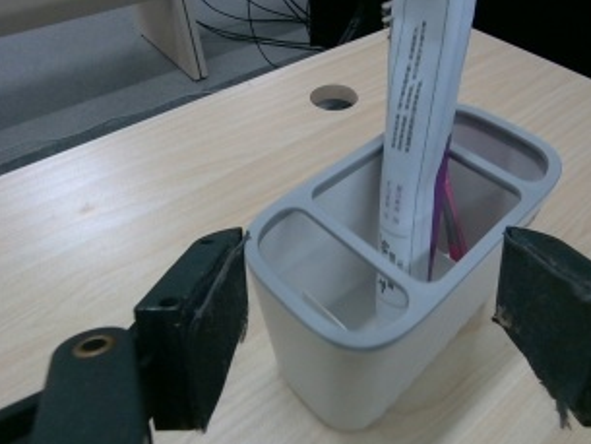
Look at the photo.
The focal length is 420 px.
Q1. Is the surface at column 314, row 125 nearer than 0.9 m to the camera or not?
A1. Yes.

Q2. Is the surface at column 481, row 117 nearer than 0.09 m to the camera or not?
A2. No.

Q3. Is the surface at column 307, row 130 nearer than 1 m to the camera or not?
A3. Yes.

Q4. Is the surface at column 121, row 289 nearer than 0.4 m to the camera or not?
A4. Yes.

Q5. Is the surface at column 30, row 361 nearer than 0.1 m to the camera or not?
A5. No.

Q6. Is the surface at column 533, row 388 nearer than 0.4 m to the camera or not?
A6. Yes.

